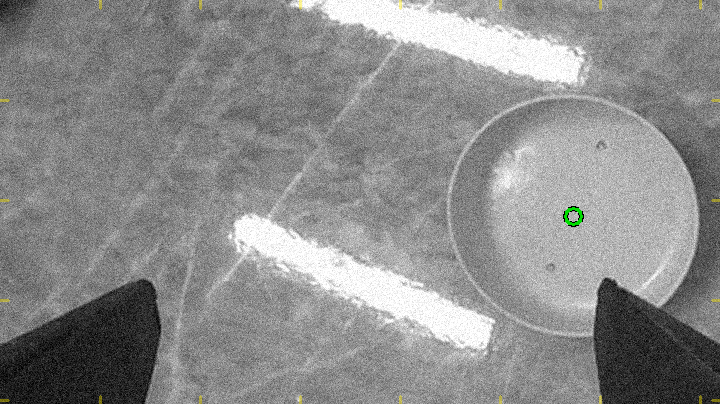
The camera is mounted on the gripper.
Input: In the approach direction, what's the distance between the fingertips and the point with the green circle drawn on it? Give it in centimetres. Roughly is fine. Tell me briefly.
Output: 15 centimeters ahead.
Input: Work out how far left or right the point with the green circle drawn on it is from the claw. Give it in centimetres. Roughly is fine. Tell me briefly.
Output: Should be 9 centimeters to the right.
